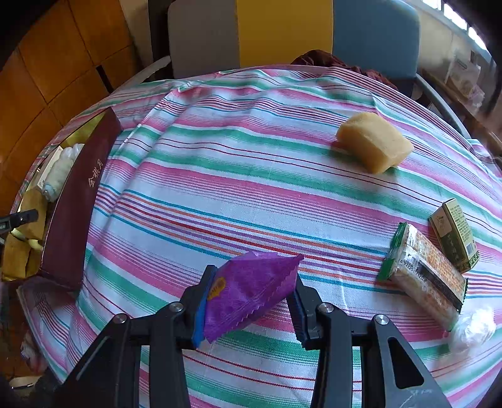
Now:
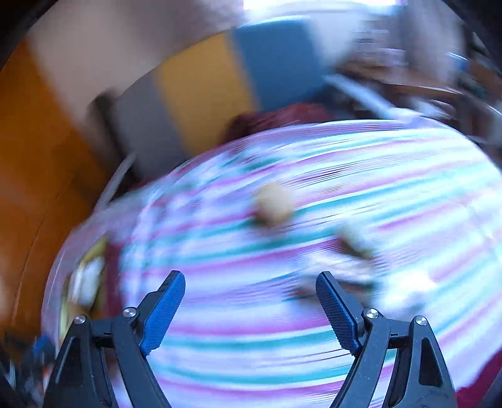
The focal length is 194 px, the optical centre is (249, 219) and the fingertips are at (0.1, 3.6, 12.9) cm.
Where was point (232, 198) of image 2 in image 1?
[308, 115]
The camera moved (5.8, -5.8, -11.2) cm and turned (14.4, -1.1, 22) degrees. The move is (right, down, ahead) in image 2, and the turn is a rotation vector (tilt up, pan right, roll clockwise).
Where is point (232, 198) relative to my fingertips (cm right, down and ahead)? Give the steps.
Match in image 1: (308, 115)
Lens distortion: too large to triangulate
Depth by eye ~ 35.6 cm
Right of the camera = (x - centre x) * depth / focal length = (232 - 249) * 35.6 / 194 = -3.1 cm
Down from the camera = (y - centre y) * depth / focal length = (198 - 219) * 35.6 / 194 = -3.9 cm
Offset = (right, down, depth) - fingertips = (-3.1, -3.9, 35.6) - (0.1, 3.6, 12.9) = (-3.2, -7.5, 22.7) cm
Between the fingers? no
